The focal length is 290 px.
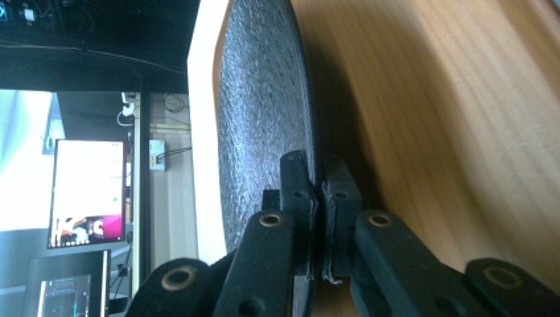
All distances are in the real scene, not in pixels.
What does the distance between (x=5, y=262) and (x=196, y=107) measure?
180.7cm

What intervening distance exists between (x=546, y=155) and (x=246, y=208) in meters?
0.18

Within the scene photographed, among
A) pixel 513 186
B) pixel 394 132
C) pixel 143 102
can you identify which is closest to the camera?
pixel 513 186

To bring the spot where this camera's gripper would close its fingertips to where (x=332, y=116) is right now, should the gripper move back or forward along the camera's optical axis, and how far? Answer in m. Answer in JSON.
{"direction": "forward", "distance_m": 0.021}

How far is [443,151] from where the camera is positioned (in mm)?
90

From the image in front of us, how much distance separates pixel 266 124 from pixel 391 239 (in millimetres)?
135

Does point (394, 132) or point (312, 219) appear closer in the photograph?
point (312, 219)

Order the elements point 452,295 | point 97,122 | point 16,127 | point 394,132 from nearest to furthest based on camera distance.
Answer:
point 452,295 → point 394,132 → point 97,122 → point 16,127

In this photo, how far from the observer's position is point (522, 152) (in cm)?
7.1

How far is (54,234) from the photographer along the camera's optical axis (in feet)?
4.88

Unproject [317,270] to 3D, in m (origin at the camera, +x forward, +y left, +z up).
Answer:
(0.084, -0.011, -0.033)

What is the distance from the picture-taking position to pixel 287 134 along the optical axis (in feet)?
0.52

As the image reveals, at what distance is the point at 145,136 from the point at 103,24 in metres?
0.58

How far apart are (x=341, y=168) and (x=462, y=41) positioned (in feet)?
0.17

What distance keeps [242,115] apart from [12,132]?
423.3cm

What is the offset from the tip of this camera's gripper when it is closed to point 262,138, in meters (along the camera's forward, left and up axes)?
(0.081, 0.022, 0.021)

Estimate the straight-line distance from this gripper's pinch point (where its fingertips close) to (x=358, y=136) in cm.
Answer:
2.7

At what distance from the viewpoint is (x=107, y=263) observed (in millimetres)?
1573

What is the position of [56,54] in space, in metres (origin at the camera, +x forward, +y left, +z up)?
(1.204, 0.954, 0.438)

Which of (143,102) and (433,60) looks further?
(143,102)

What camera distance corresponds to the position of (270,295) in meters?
0.05

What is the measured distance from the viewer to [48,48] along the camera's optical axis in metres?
1.17

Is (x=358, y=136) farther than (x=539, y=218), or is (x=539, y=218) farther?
(x=358, y=136)

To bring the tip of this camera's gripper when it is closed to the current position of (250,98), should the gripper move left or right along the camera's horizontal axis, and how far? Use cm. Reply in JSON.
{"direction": "left", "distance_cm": 3.2}

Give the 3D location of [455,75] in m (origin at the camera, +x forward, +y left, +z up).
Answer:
(0.087, -0.053, 0.025)

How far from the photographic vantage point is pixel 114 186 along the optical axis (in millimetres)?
1680

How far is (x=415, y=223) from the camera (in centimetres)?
9.9
